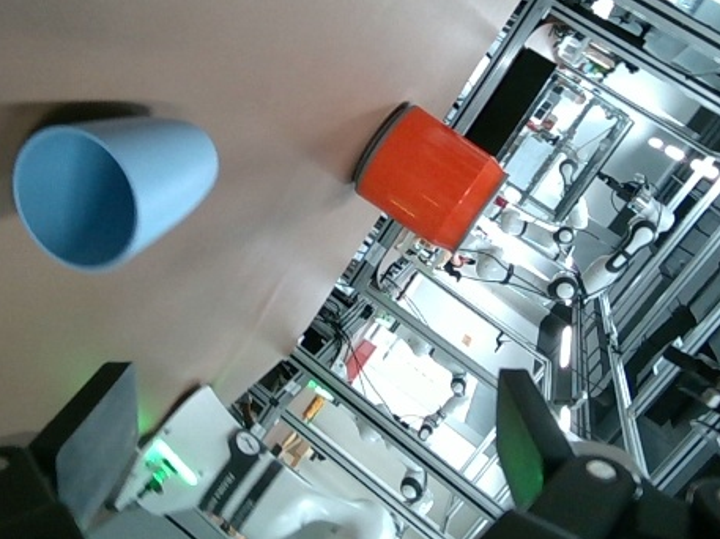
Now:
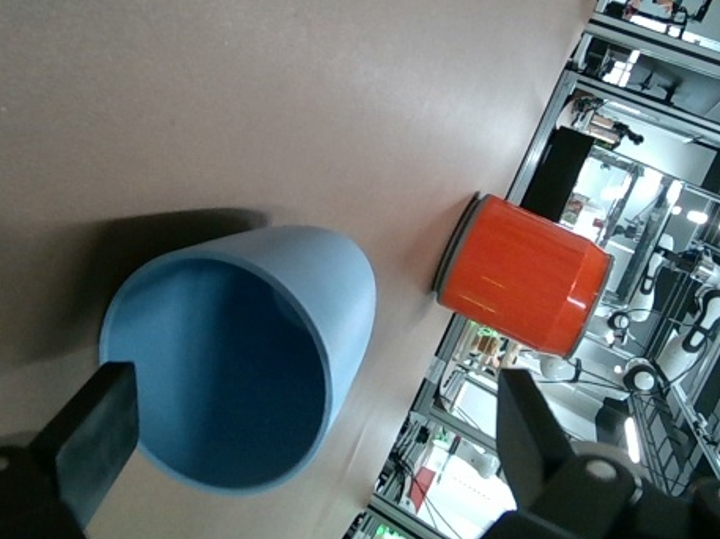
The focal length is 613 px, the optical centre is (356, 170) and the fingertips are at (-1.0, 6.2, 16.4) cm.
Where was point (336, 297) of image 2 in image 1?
[162, 170]
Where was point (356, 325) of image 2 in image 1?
[177, 191]
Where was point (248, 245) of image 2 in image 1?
[106, 127]
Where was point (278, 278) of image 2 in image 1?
[114, 153]
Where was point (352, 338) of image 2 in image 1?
[168, 198]
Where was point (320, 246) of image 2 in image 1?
[166, 134]
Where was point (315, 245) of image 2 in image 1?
[162, 133]
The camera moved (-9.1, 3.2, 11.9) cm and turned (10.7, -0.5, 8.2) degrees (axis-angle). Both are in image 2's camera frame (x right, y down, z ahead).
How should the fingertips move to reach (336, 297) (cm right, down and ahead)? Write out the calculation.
Same point in image 1: (162, 170)
Lens distortion: small
Without the rotation = (162, 170) rotated by (-10.7, 0.5, -8.2) degrees = (174, 313)
Shift in x = 174 - 336 = -162 px
Pixels from centre = 174 - 356 = -182 px
Depth = (focal length * move right - pixels from centre * move ahead) / shift = (613 * (-9.1) - (-182) * 11.9) / (-162) = (-5578.3 - (-2165.8)) / (-162) = -3412.5 / (-162) = 21.1 cm
Right of the camera = (x - centre x) * depth / focal length = (336 - 356) * 21.1 / 613 = -0.7 cm
Down from the camera = (y - centre y) * depth / focal length = (297 - 170) * 21.1 / 613 = 4.4 cm
Offset = (right, down, depth) - fingertips = (-0.7, 4.4, 21.1) - (-1.0, 6.2, 16.4) = (0.3, -1.8, 4.7) cm
Between the fingers? no
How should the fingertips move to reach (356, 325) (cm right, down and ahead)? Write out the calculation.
Same point in image 1: (177, 191)
Lens distortion: small
Without the rotation = (177, 191) rotated by (-10.7, 0.5, -8.2) degrees = (191, 333)
Shift in x = 191 - 356 = -165 px
Pixels from centre = 191 - 356 = -165 px
Depth = (focal length * move right - pixels from centre * move ahead) / shift = (613 * (-9.1) - (-165) * 11.9) / (-165) = (-5578.3 - (-1963.5)) / (-165) = -3614.8 / (-165) = 21.9 cm
Right of the camera = (x - centre x) * depth / focal length = (356 - 356) * 21.9 / 613 = 0.0 cm
Down from the camera = (y - centre y) * depth / focal length = (325 - 170) * 21.9 / 613 = 5.5 cm
Offset = (right, down, depth) - fingertips = (0.0, 5.5, 21.9) - (-1.0, 6.2, 16.4) = (1.0, -0.7, 5.5) cm
Between the fingers? no
